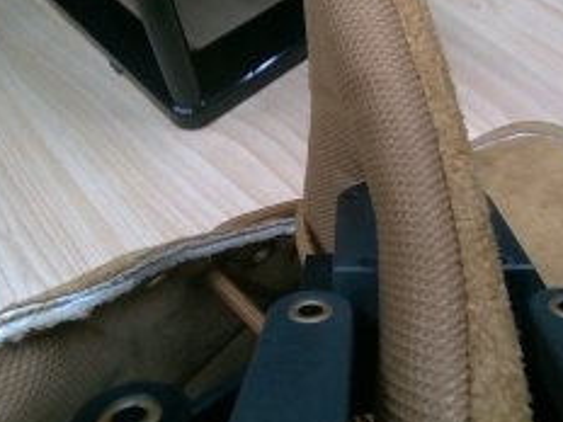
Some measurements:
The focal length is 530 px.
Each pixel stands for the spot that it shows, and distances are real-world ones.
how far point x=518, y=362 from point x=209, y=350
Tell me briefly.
It comes to 0.106 m.
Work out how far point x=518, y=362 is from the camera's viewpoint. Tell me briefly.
Its depth is about 0.065 m.
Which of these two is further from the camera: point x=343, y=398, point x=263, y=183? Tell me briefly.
That would be point x=263, y=183.
